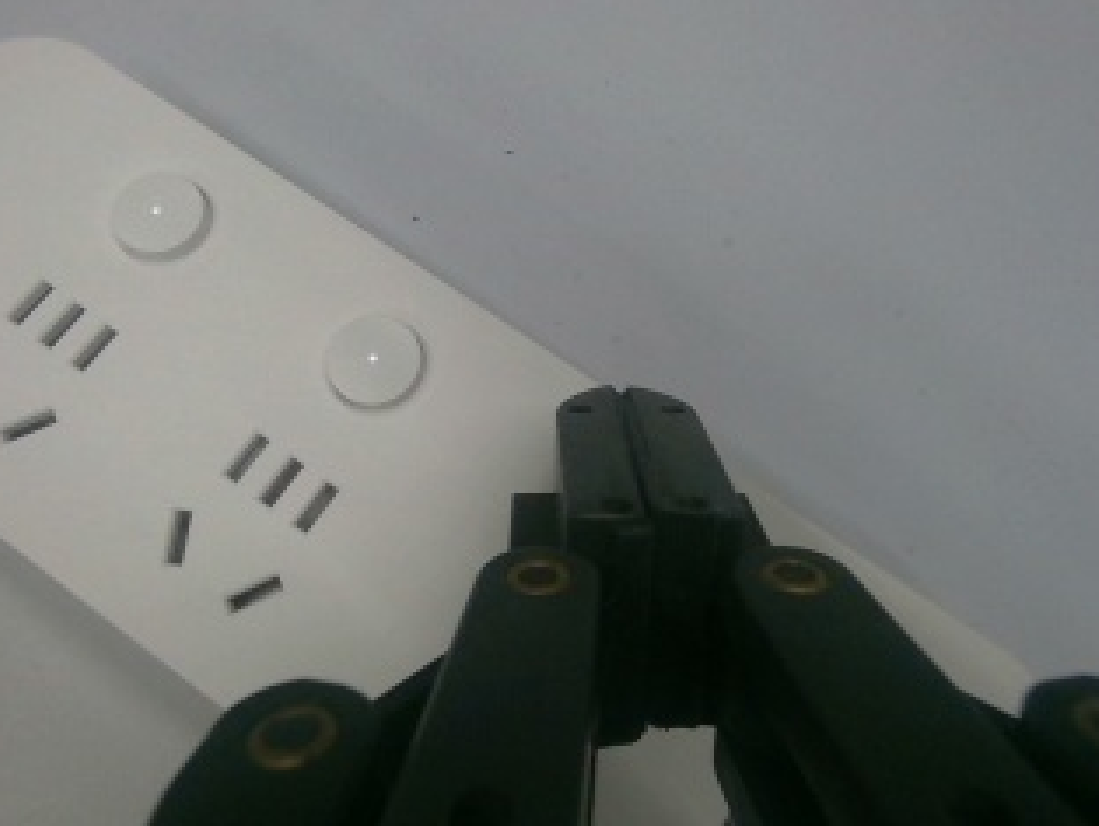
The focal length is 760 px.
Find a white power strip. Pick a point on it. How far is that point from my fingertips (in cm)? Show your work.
Where the fingertips would meet: at (594, 464), depth ≈ 11.2 cm
White power strip: at (232, 418), depth ≈ 10.9 cm
Ahead = object depth - fingertip depth = 10.9 - 11.2 = -0.3 cm
Right of the fingertips ≈ -5.2 cm
Down from the fingertips ≈ -0.7 cm
Straight-line distance = √(ahead² + right² + down²) = √((-0.3)² + (-5.2)² + (-0.7)²) = 5.3 cm
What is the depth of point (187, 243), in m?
0.113
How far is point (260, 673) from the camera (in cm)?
10.0
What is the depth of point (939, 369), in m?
0.149
